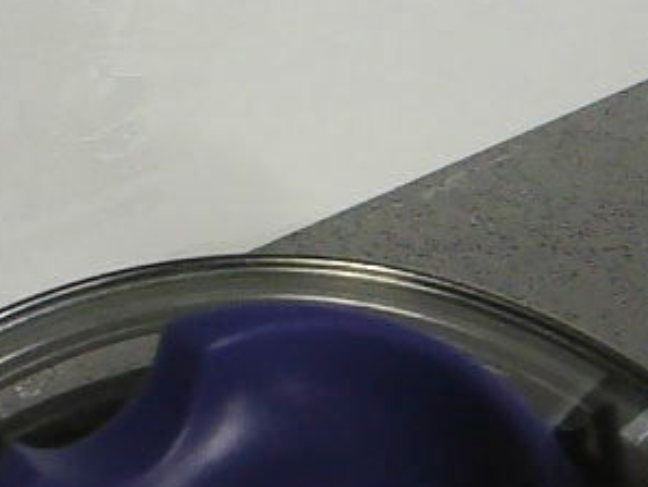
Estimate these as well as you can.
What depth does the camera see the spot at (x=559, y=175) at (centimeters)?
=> 51.3
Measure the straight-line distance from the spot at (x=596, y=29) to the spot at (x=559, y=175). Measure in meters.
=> 0.085
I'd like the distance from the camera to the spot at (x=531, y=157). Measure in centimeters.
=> 52.6
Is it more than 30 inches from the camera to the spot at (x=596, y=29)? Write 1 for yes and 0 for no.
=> 0
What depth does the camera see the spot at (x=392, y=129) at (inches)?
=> 19.3
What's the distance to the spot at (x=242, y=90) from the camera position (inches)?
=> 16.9
